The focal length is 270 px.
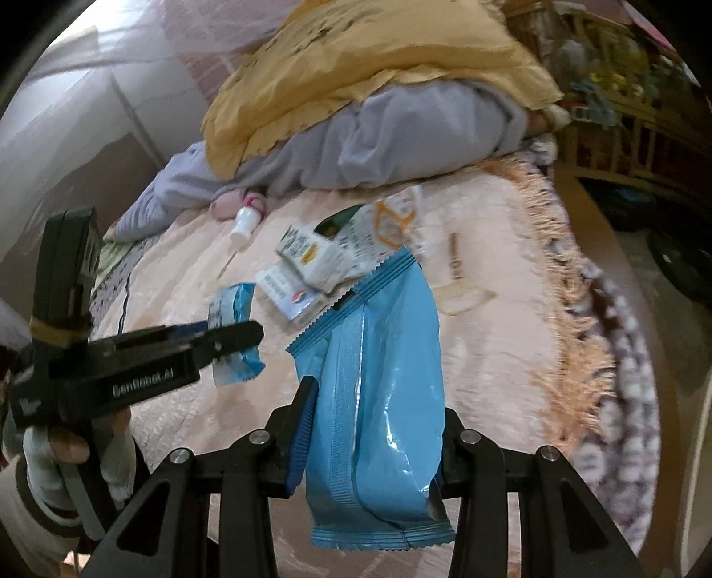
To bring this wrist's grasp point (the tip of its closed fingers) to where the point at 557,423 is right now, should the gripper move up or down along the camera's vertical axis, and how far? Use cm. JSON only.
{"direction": "down", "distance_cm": 3.3}

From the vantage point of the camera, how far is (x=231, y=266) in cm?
43.1

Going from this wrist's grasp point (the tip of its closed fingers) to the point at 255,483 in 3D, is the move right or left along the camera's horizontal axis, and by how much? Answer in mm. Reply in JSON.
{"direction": "left", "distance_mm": 28}

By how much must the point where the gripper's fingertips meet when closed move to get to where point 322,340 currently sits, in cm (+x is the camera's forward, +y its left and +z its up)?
(1.4, 2.0, 2.3)

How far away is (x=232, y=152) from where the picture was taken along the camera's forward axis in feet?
1.511

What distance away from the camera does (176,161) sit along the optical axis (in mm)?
892

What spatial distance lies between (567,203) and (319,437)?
0.363 m

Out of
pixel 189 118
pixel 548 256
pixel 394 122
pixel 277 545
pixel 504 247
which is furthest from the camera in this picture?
pixel 189 118

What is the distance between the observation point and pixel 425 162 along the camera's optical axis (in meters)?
0.301

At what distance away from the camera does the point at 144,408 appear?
293mm

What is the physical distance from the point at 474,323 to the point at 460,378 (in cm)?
4.9

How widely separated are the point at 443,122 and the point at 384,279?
10.35 inches

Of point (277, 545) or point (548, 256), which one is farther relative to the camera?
point (548, 256)

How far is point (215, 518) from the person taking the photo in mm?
155

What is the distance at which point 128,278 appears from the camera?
2.111 ft

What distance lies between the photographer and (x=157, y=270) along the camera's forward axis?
0.577m

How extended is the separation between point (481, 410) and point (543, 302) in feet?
0.342

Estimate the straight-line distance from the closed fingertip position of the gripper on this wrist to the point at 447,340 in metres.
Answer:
0.105

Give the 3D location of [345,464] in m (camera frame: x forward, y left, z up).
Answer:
(0.083, 0.004, -0.050)

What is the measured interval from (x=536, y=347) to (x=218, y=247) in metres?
0.548

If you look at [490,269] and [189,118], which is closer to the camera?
[490,269]

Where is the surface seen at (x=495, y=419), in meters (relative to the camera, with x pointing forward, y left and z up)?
(0.152, -0.088, -0.067)

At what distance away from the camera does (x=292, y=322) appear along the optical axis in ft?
0.940

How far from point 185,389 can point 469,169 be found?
47.6 centimetres

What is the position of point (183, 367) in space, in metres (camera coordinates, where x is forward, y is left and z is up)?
(0.109, 0.083, -0.024)

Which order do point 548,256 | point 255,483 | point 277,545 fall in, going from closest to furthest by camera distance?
point 255,483 < point 277,545 < point 548,256

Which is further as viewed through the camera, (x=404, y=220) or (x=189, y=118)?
(x=189, y=118)
